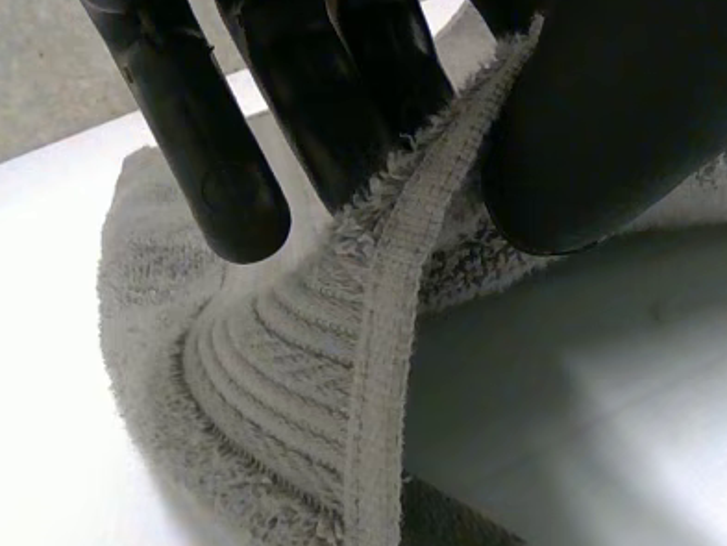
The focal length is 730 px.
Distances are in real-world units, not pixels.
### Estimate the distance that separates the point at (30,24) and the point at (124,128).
Roughly 10.7 centimetres

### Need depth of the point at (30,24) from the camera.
Roughly 59.1 centimetres

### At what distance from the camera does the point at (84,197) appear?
Roughly 46.5 centimetres

